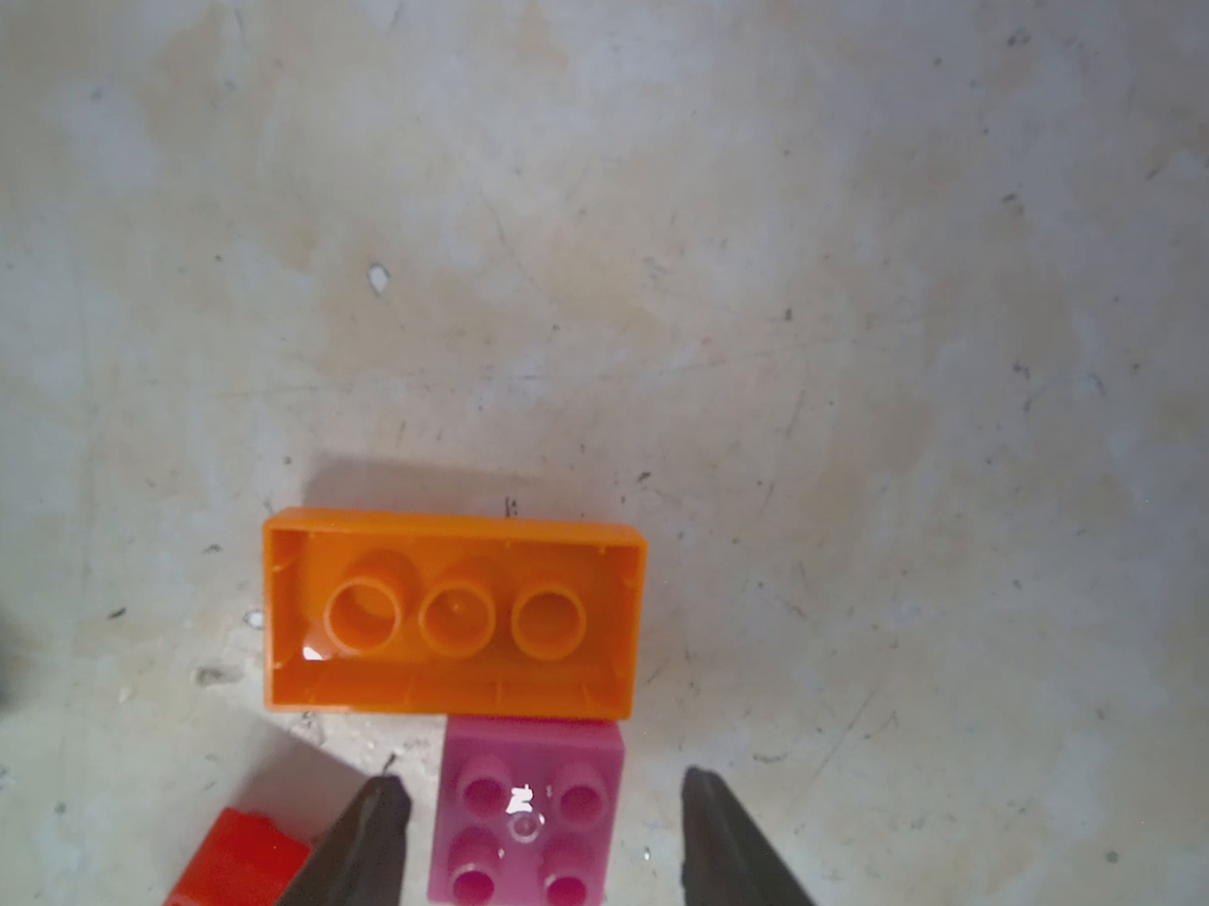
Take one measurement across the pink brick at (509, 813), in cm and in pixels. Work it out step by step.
True size ≈ 3.0 cm
Endpoints: (437, 806), (612, 824)
Size in pixels = √((612 - 437)² + (824 - 806)²) = 176 px
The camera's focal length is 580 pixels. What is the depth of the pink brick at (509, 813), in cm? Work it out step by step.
Distance from the camera = focal length · true size / size in pixels = 580 · 3.0 / 176 = 9.9 cm
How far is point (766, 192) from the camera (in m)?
0.106
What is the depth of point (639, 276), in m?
0.106
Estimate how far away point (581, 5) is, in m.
0.099
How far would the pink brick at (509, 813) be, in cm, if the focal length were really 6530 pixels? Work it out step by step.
Distance from the camera = focal length · true size / size in pixels = 6530 · 3.0 / 176 = 111.3 cm
